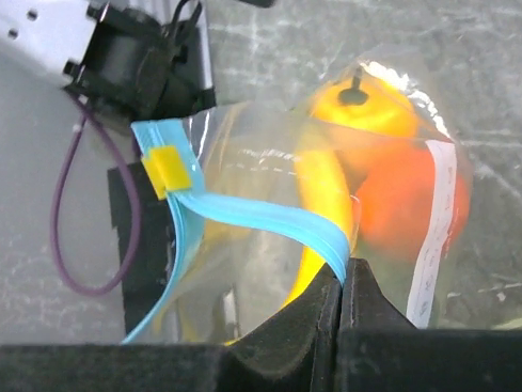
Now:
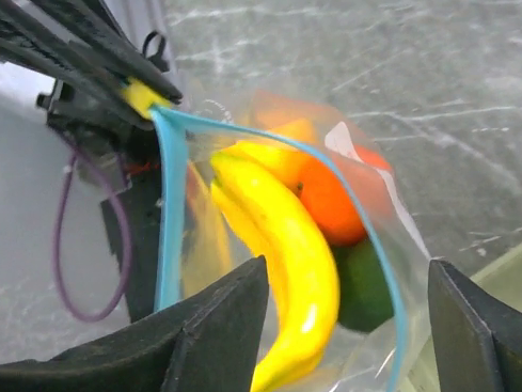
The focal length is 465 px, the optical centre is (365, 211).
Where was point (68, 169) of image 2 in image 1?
[78, 128]
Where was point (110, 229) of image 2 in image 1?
[114, 200]
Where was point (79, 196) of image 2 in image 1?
[85, 157]
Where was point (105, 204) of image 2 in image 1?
[113, 172]
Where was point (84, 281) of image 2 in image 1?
[80, 250]
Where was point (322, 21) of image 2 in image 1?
[373, 16]
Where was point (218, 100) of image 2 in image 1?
[247, 82]
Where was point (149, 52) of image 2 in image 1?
[182, 16]
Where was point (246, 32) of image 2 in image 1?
[289, 12]
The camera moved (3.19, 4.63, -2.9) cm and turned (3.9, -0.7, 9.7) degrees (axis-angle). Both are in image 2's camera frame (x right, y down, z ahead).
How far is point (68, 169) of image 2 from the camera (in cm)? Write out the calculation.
Match in image 1: (78, 128)
Lens distortion: small
Without the rotation = (78, 128) rotated by (-3.9, 0.7, -9.7) degrees = (80, 209)
Disparity in y = 209 − 169 = 40 px
Pixels from centre = 209 − 211 = -2 px
Depth = (focal length × move down − pixels from centre × move ahead) / disparity = (465 × 4.63 − (-2) × (-2.9)) / 40 = (2152.95 − 5.8) / 40 = 2147.15 / 40 = 53.7 cm
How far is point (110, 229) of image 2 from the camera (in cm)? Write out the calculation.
Match in image 1: (114, 200)
Lens distortion: small
Without the rotation = (114, 200) rotated by (-3.9, 0.7, -9.7) degrees = (125, 273)
Disparity in y = 273 − 229 = 44 px
Pixels from centre = 273 − 211 = 62 px
Depth = (focal length × move down − pixels from centre × move ahead) / disparity = (465 × 4.63 − 62 × (-2.9)) / 44 = (2152.95 − (-179.8)) / 44 = 2332.75 / 44 = 53.0 cm
